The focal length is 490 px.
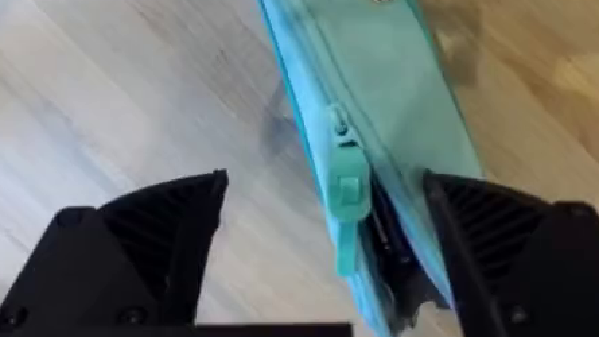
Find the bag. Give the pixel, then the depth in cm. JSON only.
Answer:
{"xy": [347, 65], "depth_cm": 20.3}

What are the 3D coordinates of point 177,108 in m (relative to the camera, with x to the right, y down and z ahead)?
(-0.079, -0.039, 0.322)

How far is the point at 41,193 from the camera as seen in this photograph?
1.211 ft

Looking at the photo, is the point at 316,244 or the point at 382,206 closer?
the point at 382,206

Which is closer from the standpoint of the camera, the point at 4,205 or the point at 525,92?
the point at 525,92

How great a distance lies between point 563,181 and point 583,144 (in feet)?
0.077

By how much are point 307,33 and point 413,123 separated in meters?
0.065

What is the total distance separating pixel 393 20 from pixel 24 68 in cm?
25.6

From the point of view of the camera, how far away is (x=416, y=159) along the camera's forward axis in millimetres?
219

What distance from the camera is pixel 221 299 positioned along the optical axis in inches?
14.17

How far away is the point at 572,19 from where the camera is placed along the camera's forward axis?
0.251m

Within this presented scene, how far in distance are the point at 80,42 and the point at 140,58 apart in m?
0.044

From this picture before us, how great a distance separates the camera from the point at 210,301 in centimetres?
36.2

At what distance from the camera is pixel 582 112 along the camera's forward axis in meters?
0.264

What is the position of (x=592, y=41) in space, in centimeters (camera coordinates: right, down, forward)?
(15.6, -6.8, 25.2)

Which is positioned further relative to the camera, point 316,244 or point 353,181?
point 316,244

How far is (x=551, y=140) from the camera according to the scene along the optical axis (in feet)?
0.893

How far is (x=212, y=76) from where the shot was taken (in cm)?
30.9
